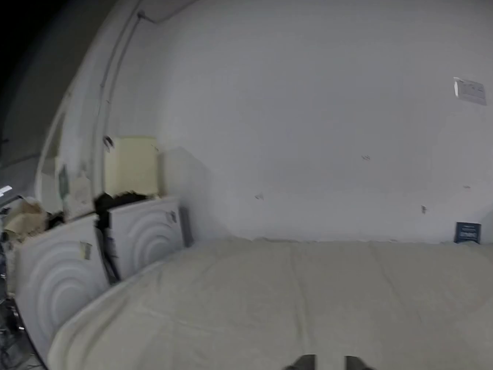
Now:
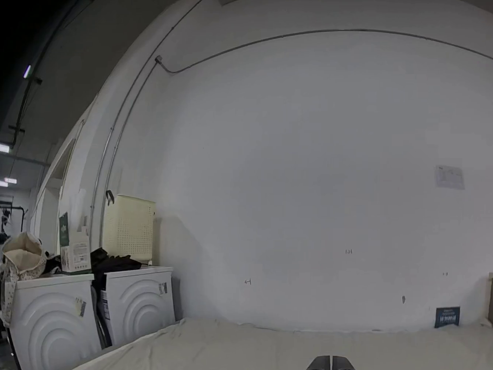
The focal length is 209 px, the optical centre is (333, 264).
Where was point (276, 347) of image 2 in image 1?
[291, 253]
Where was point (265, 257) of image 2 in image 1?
[276, 168]
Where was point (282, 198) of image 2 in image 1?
[291, 107]
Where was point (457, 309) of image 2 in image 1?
[478, 226]
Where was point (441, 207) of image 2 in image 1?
[462, 119]
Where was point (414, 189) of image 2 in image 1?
[434, 99]
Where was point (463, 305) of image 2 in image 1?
[484, 222]
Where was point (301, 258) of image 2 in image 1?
[314, 166]
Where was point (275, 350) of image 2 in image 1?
[290, 256]
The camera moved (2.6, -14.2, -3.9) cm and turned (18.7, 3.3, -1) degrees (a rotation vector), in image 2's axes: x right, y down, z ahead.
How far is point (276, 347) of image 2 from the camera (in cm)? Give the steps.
Match in image 1: (291, 253)
Lens distortion: too large to triangulate
Depth ≈ 87.7 cm
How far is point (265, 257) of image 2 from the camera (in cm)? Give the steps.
Match in image 1: (276, 168)
Lens distortion: too large to triangulate
Depth ≈ 125.8 cm
